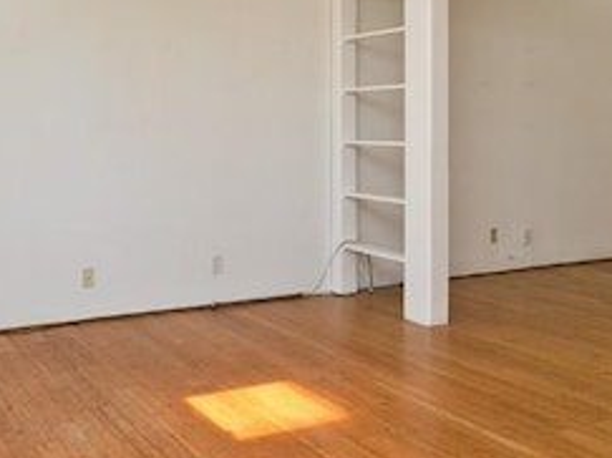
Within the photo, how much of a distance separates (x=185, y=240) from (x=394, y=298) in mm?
1581

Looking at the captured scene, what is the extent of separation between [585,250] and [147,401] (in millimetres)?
4604

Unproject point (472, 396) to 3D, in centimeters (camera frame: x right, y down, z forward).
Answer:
(71, 73, 376)

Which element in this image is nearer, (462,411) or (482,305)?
(462,411)

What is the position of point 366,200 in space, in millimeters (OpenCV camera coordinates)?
(398, -236, 5596)

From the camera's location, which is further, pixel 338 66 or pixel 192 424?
pixel 338 66

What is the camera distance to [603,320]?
5205 mm

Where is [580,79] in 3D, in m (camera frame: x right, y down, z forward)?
(2.20, -1.29, 6.59)

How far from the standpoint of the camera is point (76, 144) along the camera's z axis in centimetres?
440

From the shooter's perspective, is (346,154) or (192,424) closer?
(192,424)

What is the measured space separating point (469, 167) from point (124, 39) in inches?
115

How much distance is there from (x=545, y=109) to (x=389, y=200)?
2.08 metres

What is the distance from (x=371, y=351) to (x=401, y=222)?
1.71m

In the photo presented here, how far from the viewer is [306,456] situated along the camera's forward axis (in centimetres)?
302

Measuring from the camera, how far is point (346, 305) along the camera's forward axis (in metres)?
5.29

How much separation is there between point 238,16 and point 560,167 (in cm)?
310

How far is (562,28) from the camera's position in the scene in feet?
21.0

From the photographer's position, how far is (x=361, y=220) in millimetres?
5640

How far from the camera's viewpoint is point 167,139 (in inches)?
187

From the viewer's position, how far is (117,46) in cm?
447

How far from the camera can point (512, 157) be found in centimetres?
628
